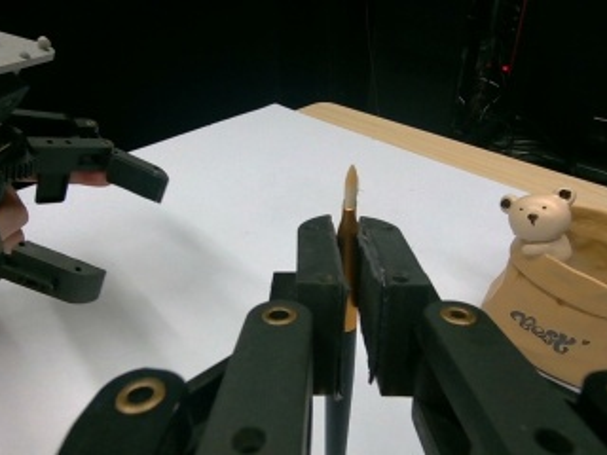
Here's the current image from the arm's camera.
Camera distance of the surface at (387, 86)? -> Its depth is about 1.64m.
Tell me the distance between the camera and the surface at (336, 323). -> I'd estimate 0.08m.
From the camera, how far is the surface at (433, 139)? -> I'd estimate 0.55m.
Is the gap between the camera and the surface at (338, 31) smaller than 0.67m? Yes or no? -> No.
